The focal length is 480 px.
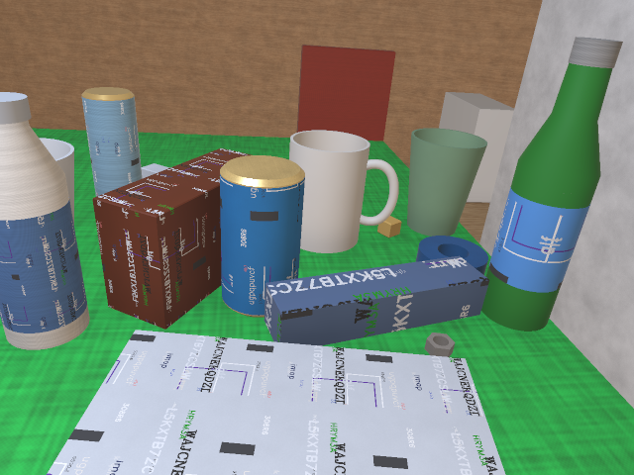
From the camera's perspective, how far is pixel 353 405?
11.70 inches

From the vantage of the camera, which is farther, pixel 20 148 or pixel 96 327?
pixel 96 327

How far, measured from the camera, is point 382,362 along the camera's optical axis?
0.334m

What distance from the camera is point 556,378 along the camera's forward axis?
14.18 inches

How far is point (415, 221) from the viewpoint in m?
0.568

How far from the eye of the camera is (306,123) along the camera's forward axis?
1900 millimetres

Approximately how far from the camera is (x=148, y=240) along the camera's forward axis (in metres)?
0.344

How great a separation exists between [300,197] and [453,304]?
160 millimetres

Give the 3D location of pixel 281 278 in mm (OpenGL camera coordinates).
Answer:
(-28, -33, -385)

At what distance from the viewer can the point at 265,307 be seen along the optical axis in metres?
0.385

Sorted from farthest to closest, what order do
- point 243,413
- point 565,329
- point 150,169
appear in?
point 565,329, point 150,169, point 243,413

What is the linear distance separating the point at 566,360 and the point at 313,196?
0.265m

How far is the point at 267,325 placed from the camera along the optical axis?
15.15 inches

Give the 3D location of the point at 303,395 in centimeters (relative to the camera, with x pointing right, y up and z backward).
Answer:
(-0.8, -10.0, -30.1)

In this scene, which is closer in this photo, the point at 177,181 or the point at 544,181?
the point at 544,181

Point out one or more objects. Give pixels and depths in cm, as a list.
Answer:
- mug (336, 188): 47.6 cm
- can (112, 137): 51.7 cm
- box (163, 239): 34.5 cm

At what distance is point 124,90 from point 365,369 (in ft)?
1.331

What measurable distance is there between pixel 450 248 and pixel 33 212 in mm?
384
